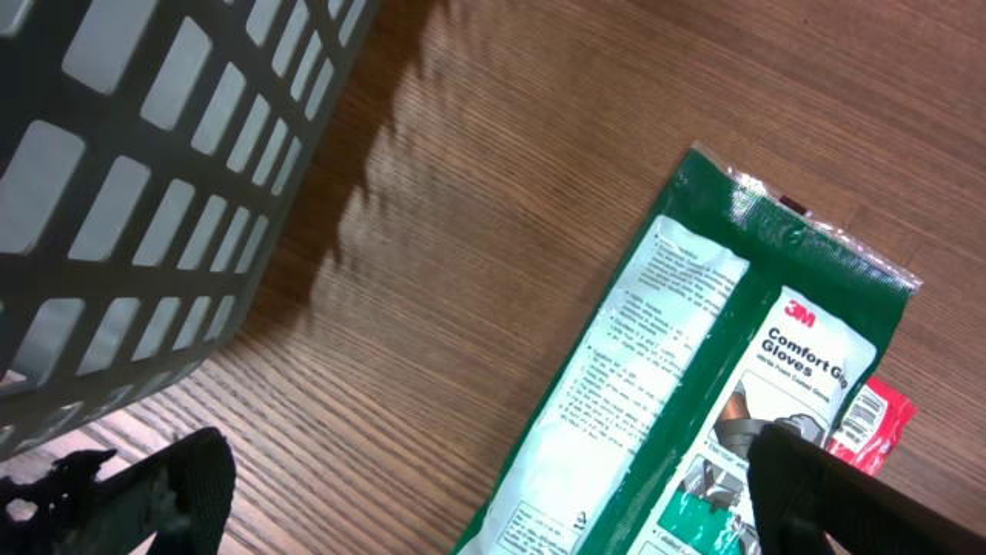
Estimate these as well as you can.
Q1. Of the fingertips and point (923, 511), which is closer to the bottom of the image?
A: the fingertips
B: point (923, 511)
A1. B

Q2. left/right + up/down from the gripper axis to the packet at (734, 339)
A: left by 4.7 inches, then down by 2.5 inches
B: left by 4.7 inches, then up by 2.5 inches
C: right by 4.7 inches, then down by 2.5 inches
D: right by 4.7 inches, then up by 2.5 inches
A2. C

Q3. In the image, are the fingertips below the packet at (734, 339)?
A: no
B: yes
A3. B

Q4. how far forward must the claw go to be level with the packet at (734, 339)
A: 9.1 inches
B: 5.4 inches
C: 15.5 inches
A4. B

